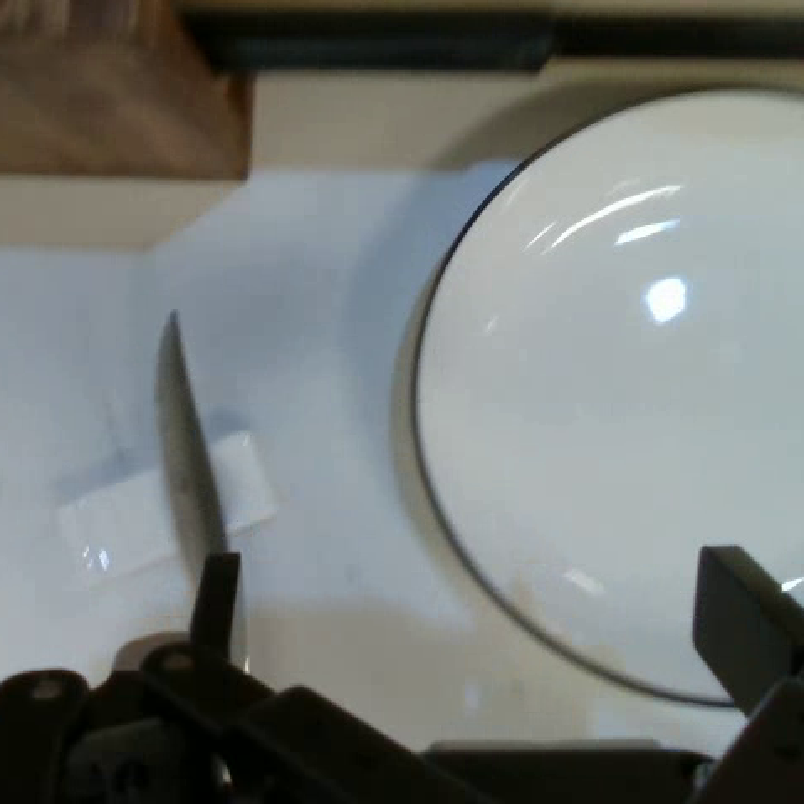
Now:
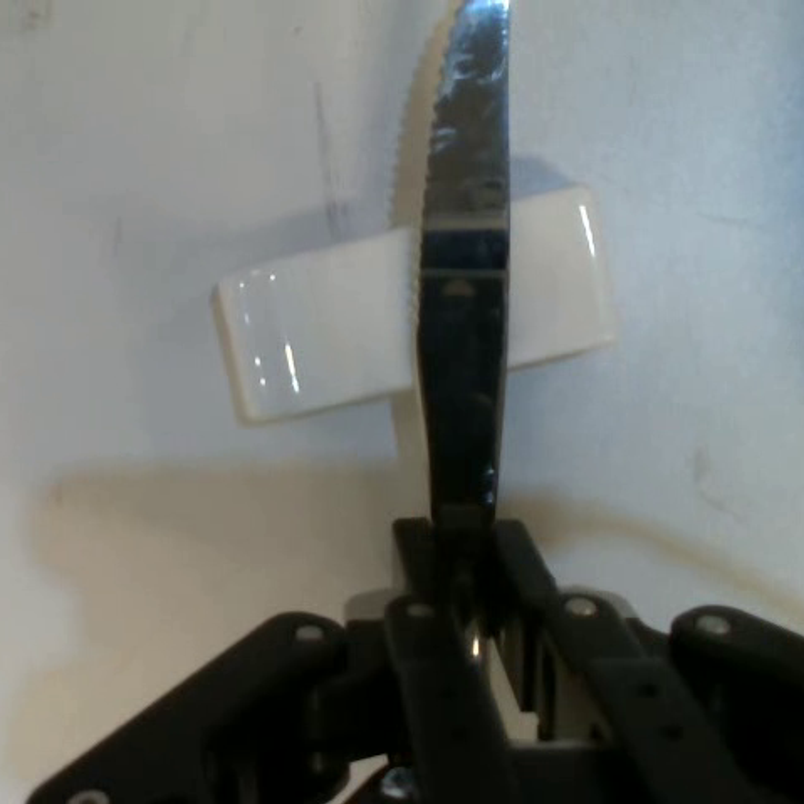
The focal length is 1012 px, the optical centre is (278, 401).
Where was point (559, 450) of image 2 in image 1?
[269, 578]
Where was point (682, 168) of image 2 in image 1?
[307, 408]
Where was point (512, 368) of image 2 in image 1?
[232, 534]
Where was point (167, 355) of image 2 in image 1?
[37, 554]
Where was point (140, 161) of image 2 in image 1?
[6, 443]
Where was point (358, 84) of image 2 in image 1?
[124, 384]
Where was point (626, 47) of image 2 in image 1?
[266, 346]
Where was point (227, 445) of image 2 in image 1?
[79, 604]
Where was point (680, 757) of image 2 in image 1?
on the gripper
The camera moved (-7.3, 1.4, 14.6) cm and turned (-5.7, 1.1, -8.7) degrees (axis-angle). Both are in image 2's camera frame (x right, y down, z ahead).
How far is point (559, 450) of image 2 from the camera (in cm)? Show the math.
Same point in image 1: (269, 578)
Lens distortion: small
Corrected for the turn = (269, 578) rotated by (5.7, -1.1, 8.7) degrees = (231, 471)
Disparity in x = 231 − 559 = -328 px
Pixels from centre = 231 − 278 = -47 px
Depth = (focal length × move right − pixels from centre × move ahead) ÷ disparity = (1012 × (-7.3) − (-47) × 14.6) ÷ (-328) = (-7387.6 − (-686.2)) ÷ (-328) = -6701.4 ÷ (-328) = 20.4 cm
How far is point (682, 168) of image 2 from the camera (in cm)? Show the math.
Same point in image 1: (307, 408)
Lens distortion: small
Corrected for the turn = (307, 408) rotated by (5.7, -1.1, 8.7) degrees = (294, 310)
Disparity in x = 294 − 682 = -388 px
Pixels from centre = 294 − 278 = 16 px
Depth = (focal length × move right − pixels from centre × move ahead) ÷ disparity = (1012 × (-7.3) − 16 × 14.6) ÷ (-388) = (-7387.6 − 233.6) ÷ (-388) = -7621.2 ÷ (-388) = 19.6 cm
